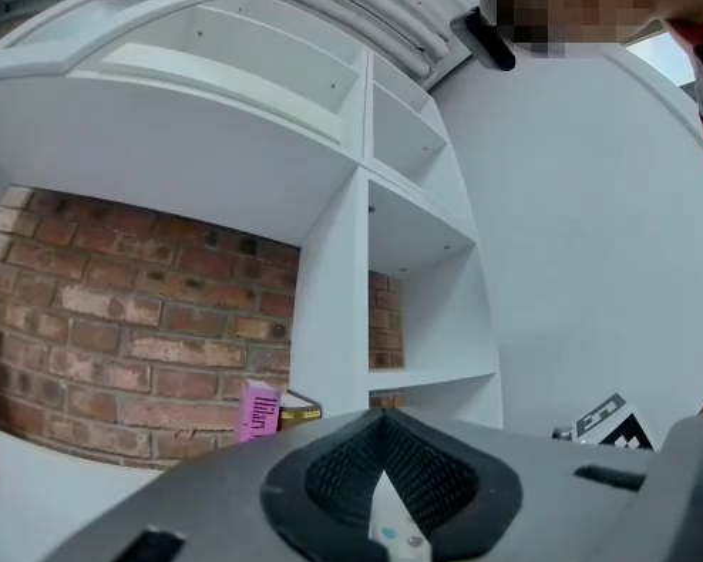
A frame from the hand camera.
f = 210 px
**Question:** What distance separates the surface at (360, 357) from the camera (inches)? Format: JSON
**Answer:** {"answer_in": 7}

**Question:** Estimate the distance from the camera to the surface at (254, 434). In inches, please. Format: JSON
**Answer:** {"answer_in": 6}

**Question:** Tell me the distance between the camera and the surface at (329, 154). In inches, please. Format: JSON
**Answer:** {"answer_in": 10}

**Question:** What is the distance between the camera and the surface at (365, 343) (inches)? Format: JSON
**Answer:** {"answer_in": 7}

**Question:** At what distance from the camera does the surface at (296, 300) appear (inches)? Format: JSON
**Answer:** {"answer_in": 15}

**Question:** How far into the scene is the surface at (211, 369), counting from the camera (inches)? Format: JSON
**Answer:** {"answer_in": 14}

